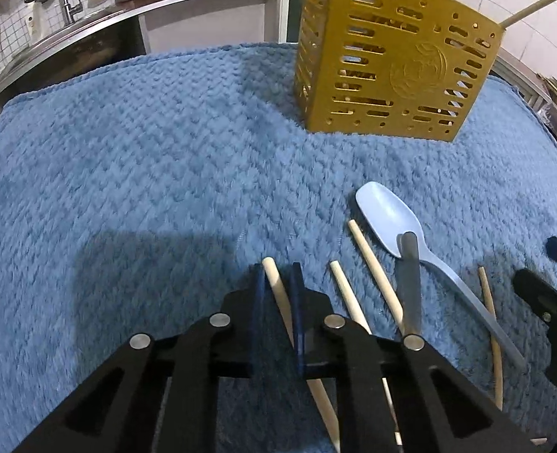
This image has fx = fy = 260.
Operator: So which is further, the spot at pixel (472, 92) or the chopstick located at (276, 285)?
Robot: The spot at pixel (472, 92) is the more distant one.
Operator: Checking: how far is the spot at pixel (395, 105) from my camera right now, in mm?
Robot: It's 167mm away.
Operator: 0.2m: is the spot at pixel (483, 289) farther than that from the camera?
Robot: no
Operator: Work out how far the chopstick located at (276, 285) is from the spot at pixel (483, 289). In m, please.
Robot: About 0.137m apart.
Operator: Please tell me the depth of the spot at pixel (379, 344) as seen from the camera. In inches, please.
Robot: I'd say 2.8in.
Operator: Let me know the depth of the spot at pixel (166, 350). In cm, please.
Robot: I'd estimate 6.7cm.
